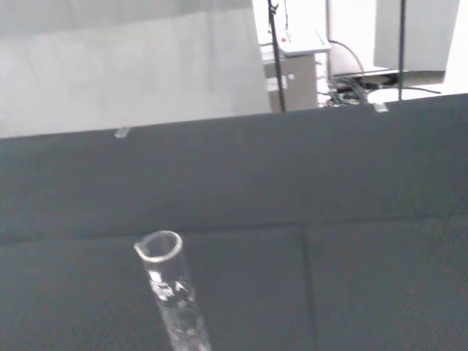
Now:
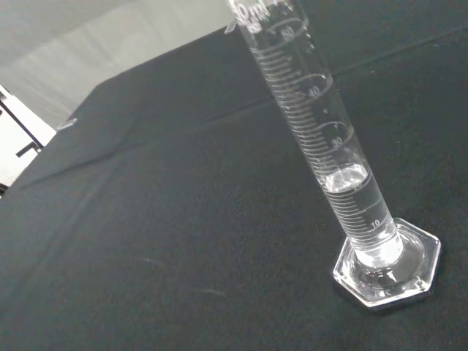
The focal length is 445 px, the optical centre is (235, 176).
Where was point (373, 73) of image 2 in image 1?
[230, 238]
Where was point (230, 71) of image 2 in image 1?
[117, 186]
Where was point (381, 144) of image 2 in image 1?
[225, 310]
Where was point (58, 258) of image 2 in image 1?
out of view
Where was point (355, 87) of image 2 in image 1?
[215, 247]
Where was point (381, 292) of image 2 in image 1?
out of view
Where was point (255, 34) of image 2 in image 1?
[162, 300]
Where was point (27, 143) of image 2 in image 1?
out of view
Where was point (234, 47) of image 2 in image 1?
[123, 161]
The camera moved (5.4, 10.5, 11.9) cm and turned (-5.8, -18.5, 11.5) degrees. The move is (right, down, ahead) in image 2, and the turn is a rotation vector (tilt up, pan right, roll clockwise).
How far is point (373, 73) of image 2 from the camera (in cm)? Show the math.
Same point in image 1: (230, 238)
Lens distortion: small
Without the rotation = (230, 238) rotated by (5.8, 18.5, -11.5) degrees = (386, 179)
Shift in y = 179 - 73 = 106 px
Pixels from centre = 179 - 176 = 3 px
Depth = (focal length × move down - pixels from centre × move ahead) / shift = (445 × 10.5 - 3 × 11.9) / 106 = (4672.5 - 35.7) / 106 = 4636.8 / 106 = 43.7 cm
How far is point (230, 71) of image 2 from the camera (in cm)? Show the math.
Same point in image 1: (117, 186)
Lens distortion: small
Without the rotation = (117, 186) rotated by (5.8, 18.5, -11.5) degrees = (262, 150)
Shift in y = 150 - 71 = 79 px
Pixels from centre = 150 - 176 = -26 px
Depth = (focal length × move down - pixels from centre × move ahead) / shift = (445 × 10.5 - (-26) × 11.9) / 79 = (4672.5 - (-309.4)) / 79 = 4981.9 / 79 = 63.1 cm
